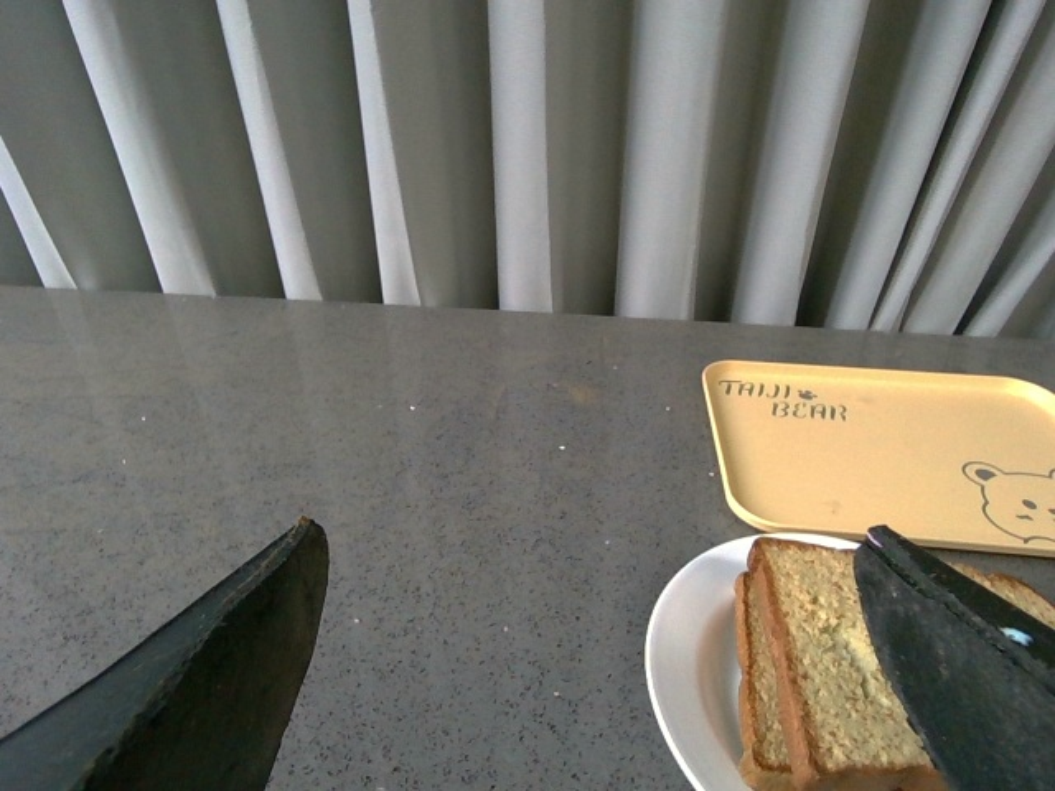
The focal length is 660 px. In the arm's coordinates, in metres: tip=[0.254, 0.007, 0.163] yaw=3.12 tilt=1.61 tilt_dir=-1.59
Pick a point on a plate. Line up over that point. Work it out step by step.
Plate: at (689, 641)
Spot straight below the gripper: below the image
Error right in the image ≈ 0.082 m
Error up in the image ≈ 0.163 m
Image right, in the arm's axes = (cos(yaw), sin(yaw)) = (cos(3.12), sin(3.12)) = (-1.000, 0.022)
Image up, in the arm's axes = (-sin(yaw), cos(yaw)) = (-0.022, -1.000)
Move = error right * image right + error up * image up = 0.082 * (-1.000, 0.022) + 0.163 * (-0.022, -1.000) = (-0.086, -0.161) m
Target = tip + move = (0.254, 0.007) + (-0.086, -0.161) = (0.168, -0.154) m
Length of the move = sqrt((-0.086)^2 + (-0.161)^2) = 0.183 m
Lined up before moving (within 0.02 m)? 0.183 >= 0.02, so no
